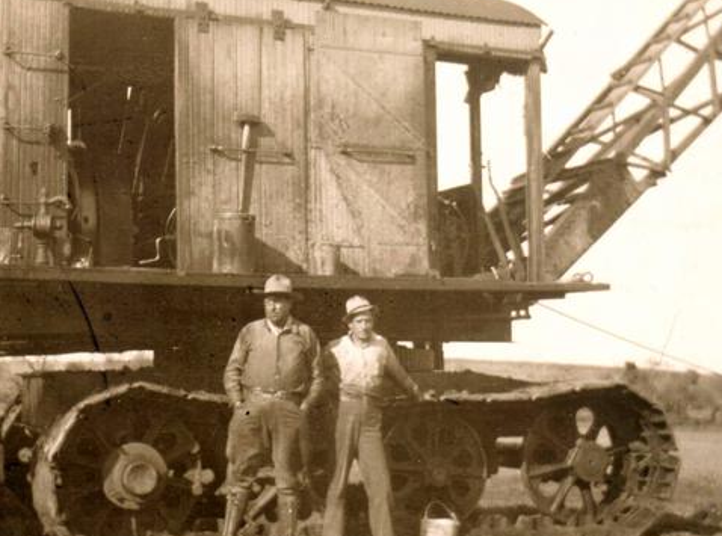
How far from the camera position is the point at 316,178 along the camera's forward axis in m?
9.99

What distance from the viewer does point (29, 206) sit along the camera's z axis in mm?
8874

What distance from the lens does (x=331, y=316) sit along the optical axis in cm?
1023

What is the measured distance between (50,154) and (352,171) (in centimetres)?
264

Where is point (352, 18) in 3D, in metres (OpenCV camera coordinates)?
(-0.08, -2.22, 10.32)

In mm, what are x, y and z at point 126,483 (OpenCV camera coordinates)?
(-1840, 1694, 8919)

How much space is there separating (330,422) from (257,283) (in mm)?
1429

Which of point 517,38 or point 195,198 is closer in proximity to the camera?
point 195,198

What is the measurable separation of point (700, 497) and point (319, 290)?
6.66 m

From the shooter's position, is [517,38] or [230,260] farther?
[517,38]

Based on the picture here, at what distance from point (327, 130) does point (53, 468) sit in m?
3.70

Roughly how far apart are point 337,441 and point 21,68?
384cm

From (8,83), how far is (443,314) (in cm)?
446

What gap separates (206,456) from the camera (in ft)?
31.4

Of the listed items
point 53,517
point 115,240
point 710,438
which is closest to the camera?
point 53,517

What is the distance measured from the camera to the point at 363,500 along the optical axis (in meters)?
10.5

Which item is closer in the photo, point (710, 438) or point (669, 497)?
point (669, 497)

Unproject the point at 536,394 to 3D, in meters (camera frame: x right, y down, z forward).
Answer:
(1.53, 1.11, 10.15)

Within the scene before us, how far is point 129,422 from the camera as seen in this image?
30.0 feet

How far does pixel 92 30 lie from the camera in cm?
1031

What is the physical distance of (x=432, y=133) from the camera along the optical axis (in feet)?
34.7

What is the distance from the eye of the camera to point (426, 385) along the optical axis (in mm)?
10414

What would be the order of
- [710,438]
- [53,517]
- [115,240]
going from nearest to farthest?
1. [53,517]
2. [115,240]
3. [710,438]
